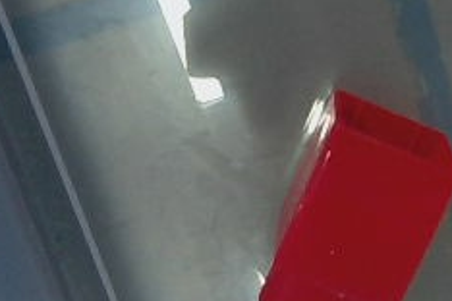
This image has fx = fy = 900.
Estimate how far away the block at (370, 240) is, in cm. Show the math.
True span: about 3.3 cm
Edges: (287, 206), (421, 261)
Span in the image = sqrt((421 - 287)^2 + (261 - 206)^2) = 145 px
Distance from the camera = focal length * true span / span in the image = 900 * 3.3 / 145 = 20.5 cm
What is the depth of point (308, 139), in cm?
23.5
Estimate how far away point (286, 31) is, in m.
0.229
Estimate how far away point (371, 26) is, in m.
0.229
